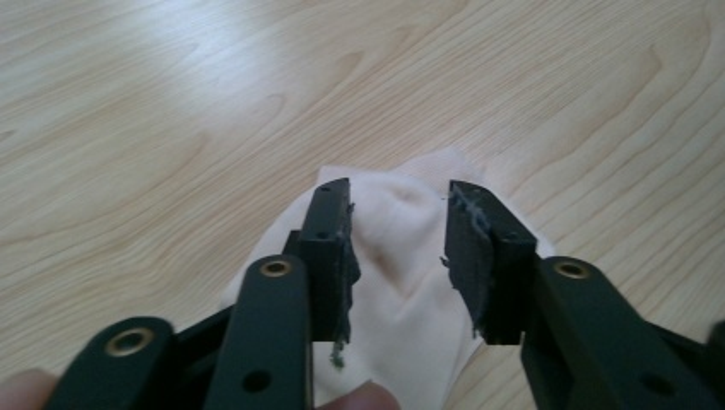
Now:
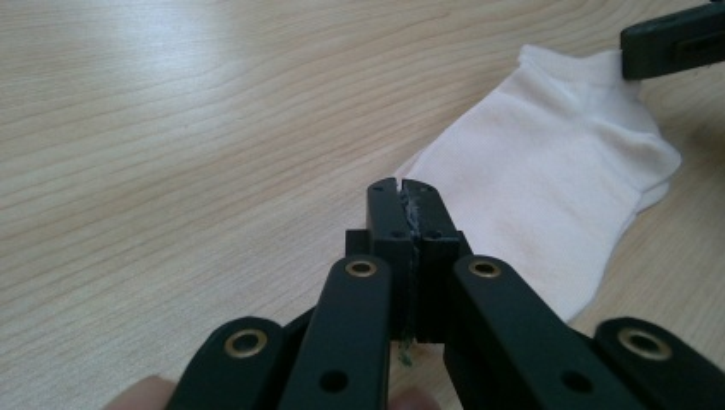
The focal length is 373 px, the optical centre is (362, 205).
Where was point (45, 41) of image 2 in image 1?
out of view
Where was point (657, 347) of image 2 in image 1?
on the gripper
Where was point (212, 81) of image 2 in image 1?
out of view
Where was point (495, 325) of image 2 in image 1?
on the gripper
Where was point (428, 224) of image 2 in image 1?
on the gripper
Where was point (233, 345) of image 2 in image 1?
on the gripper
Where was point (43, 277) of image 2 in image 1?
out of view
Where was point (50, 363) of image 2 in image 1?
out of view
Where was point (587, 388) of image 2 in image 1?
on the gripper
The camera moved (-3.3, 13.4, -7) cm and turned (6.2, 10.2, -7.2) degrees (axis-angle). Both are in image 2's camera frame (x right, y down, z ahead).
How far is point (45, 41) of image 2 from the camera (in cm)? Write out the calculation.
Same point in image 1: out of view, so can't triangulate
Depth ≈ 15.5 cm
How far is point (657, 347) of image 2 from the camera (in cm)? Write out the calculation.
Same point in image 1: it moves with the camera, so can't triangulate
Depth ≈ 5.7 cm
